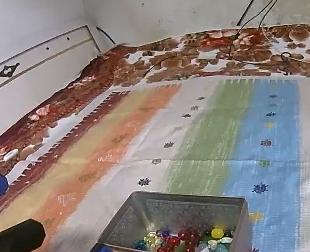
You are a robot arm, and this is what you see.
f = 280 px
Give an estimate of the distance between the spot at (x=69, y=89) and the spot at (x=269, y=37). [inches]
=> 33.1
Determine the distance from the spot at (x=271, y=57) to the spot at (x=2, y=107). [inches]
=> 41.3
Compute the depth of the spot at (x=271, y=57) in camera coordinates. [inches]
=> 36.6
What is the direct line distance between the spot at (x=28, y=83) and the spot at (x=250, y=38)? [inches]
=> 37.7
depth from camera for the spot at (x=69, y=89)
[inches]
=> 45.0
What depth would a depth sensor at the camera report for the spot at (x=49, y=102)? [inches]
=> 42.7
